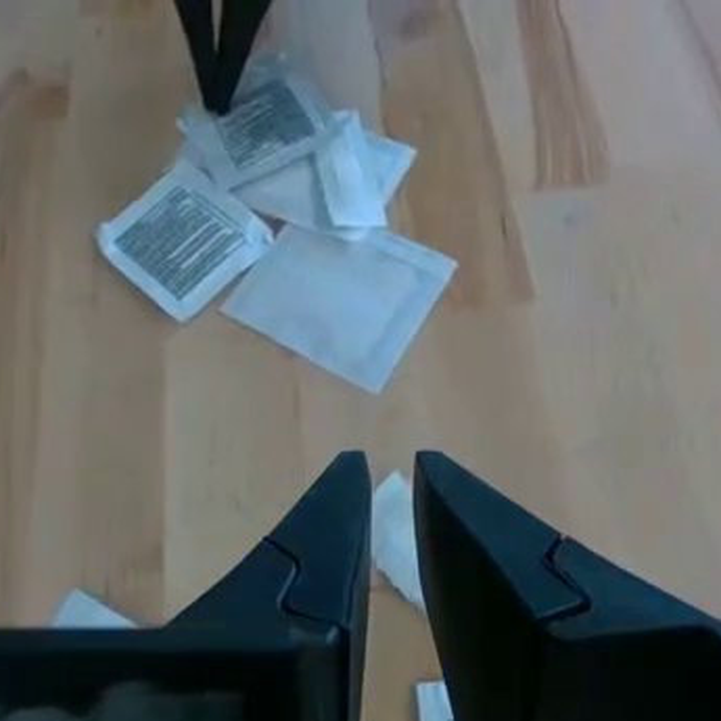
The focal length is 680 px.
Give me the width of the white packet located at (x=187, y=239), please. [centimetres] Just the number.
4.9
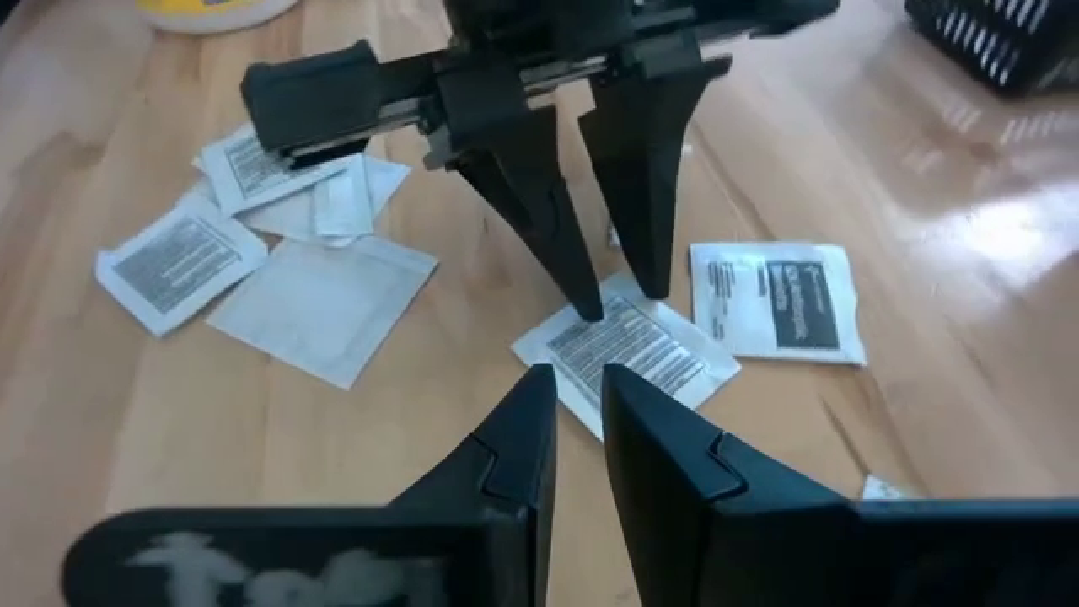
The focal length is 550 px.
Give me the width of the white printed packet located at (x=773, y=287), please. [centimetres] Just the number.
5.6
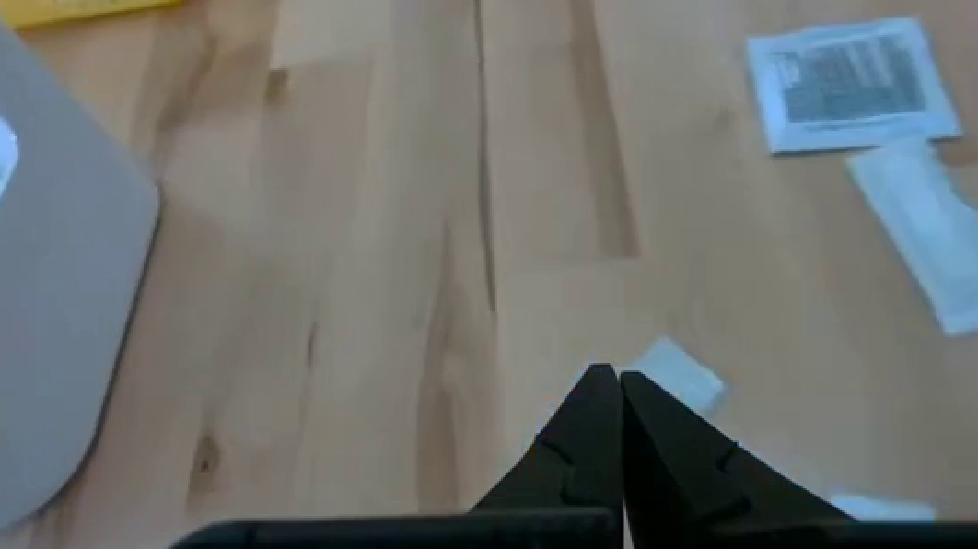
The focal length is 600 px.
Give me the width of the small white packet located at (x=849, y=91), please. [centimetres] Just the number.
5.7
